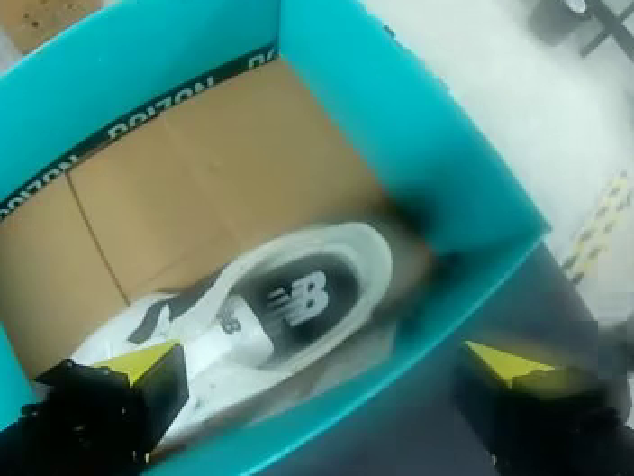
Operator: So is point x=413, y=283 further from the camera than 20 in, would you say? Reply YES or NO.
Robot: NO
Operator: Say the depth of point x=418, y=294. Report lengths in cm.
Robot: 30.7 cm
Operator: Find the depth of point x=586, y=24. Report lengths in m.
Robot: 1.613 m
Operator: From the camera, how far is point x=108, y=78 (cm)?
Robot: 25.3 cm
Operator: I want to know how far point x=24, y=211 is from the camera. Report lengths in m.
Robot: 0.299 m
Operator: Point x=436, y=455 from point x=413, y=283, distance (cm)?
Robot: 17.3 cm
